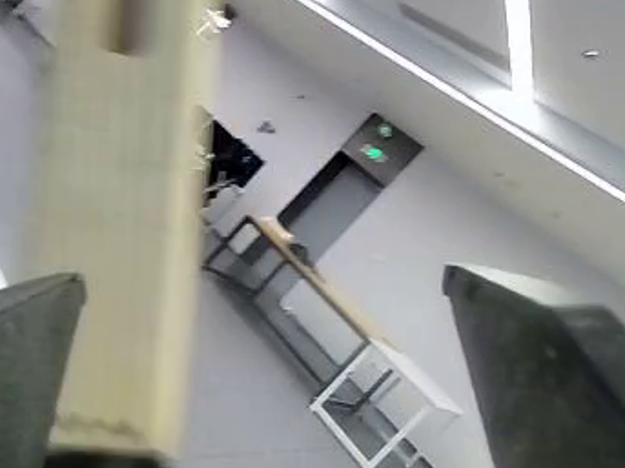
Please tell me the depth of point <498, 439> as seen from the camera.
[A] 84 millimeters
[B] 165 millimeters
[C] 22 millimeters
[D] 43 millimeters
A
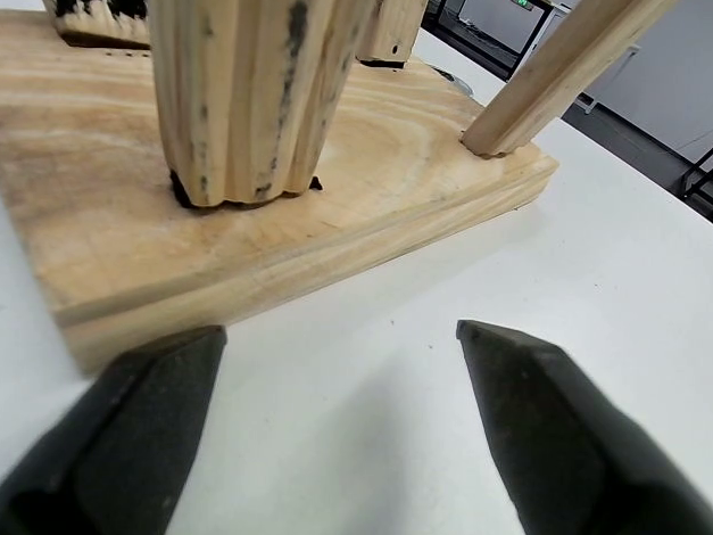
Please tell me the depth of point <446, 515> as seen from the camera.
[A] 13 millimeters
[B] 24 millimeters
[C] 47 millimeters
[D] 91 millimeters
D
